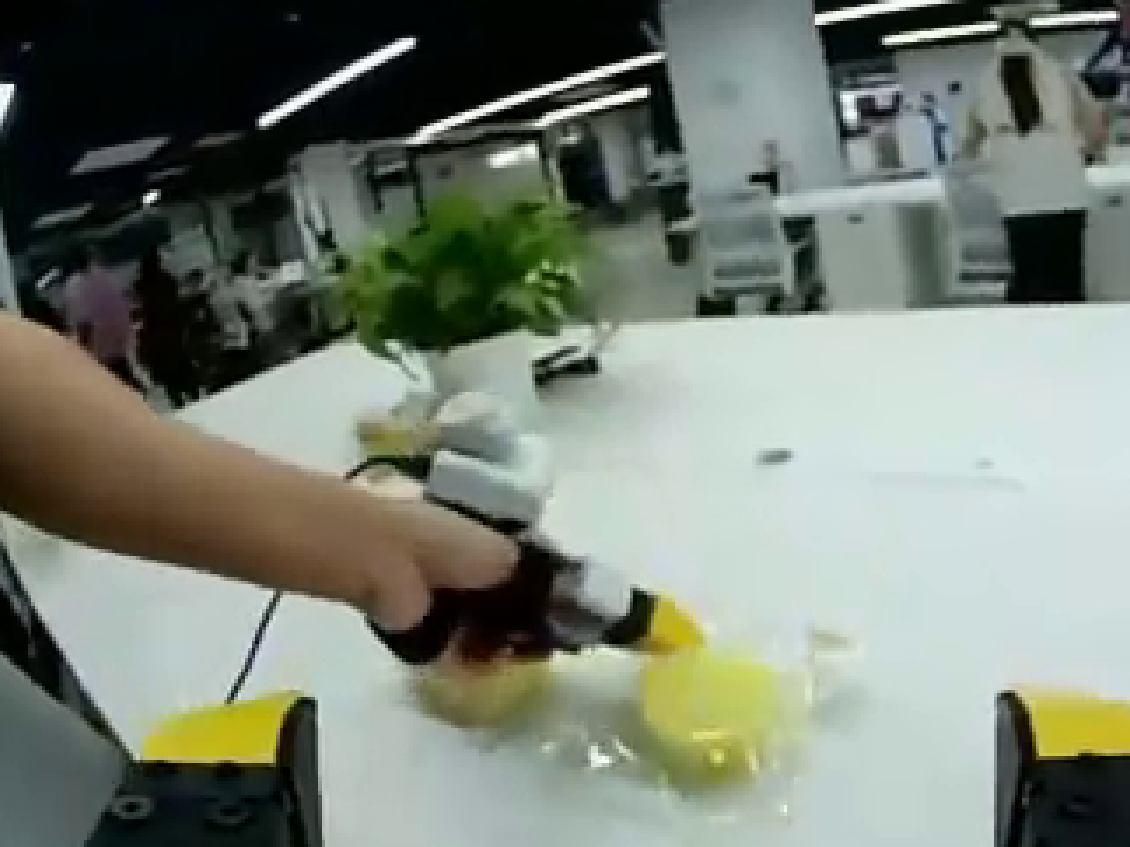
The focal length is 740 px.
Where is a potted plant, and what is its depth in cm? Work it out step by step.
Pixel: (456, 288)
Endpoints: (426, 360), (515, 205)
Apparent size = √((515 − 426)² + (360 − 205)²) = 179 px
Real size ≈ 23.4 cm
Depth = focal length × real size / apparent size = 740 × 23.4 / 179 = 96.7 cm
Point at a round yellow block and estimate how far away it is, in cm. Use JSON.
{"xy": [704, 698], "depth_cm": 36.0}
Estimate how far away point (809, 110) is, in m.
5.27
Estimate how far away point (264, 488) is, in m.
0.30
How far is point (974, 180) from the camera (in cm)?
277.2
